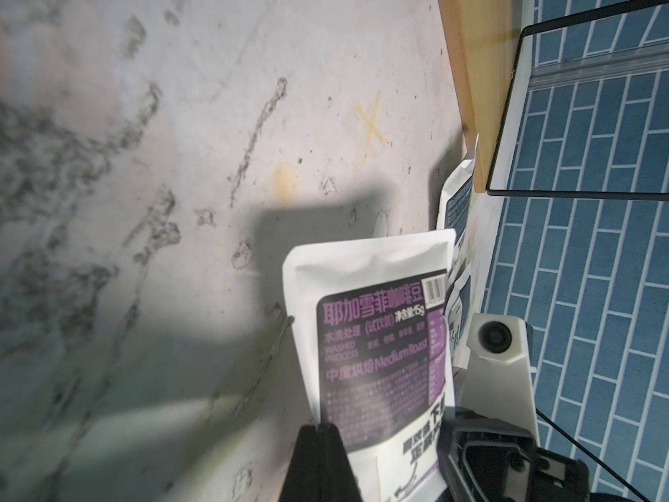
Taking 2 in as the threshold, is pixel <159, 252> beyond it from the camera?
Yes
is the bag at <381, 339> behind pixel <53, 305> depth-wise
Yes
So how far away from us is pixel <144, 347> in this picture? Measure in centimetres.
Somewhere near 6 cm.
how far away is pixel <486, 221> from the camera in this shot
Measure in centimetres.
51 cm, roughly.
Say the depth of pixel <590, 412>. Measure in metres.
Pixel <590, 412> sits about 0.59 m away.
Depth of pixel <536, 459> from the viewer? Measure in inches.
Around 7 in.
